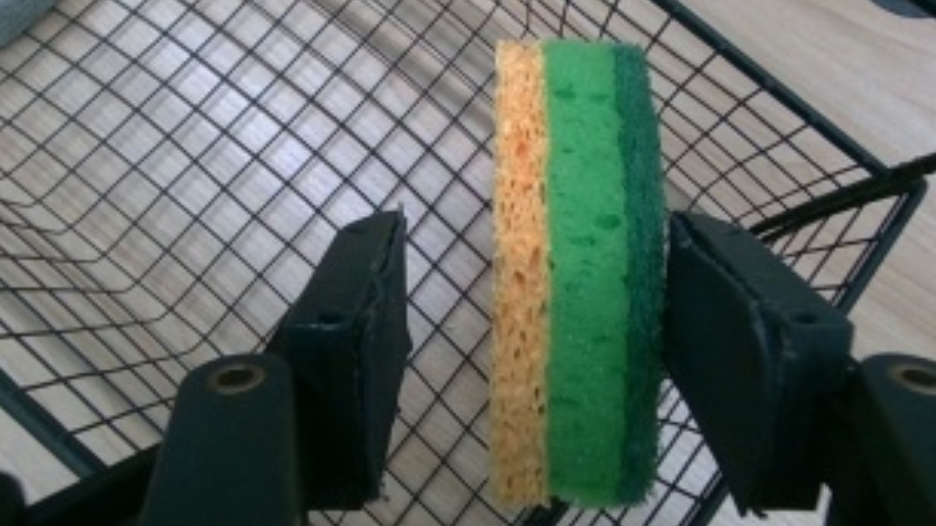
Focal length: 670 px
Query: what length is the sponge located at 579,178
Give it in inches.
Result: 3.1 inches
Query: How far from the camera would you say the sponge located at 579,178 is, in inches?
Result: 4.4 inches
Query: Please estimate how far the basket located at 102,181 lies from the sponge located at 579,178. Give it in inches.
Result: 6.3 inches
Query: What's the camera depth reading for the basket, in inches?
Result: 8.0 inches
